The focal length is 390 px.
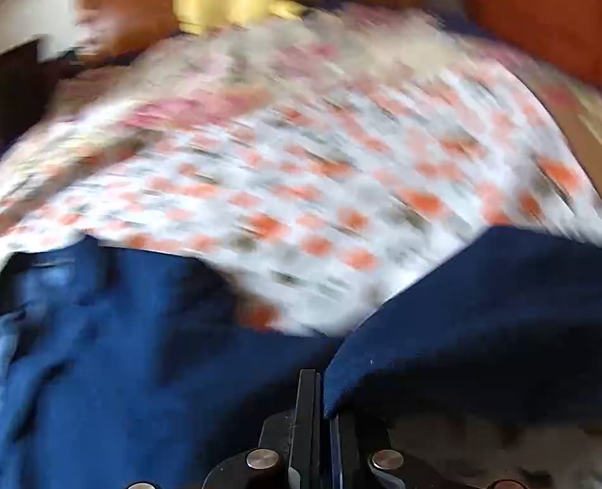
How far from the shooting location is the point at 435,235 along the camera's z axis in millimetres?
240

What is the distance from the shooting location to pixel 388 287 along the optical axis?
0.703 feet

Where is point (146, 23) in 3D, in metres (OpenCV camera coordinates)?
(-0.691, -0.998, 1.514)

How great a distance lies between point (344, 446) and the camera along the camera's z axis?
0.263 feet

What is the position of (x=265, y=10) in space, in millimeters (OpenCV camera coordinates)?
(-121, -754, 1142)

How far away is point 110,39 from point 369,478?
2.019 m

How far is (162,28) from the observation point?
5.005 feet

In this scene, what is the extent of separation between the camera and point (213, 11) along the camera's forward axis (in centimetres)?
129.3

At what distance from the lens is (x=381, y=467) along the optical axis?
71 millimetres

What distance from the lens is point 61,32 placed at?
162.8 cm

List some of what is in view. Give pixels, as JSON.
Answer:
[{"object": "jacket", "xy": [515, 333]}]

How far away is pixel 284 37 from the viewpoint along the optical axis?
0.965 metres
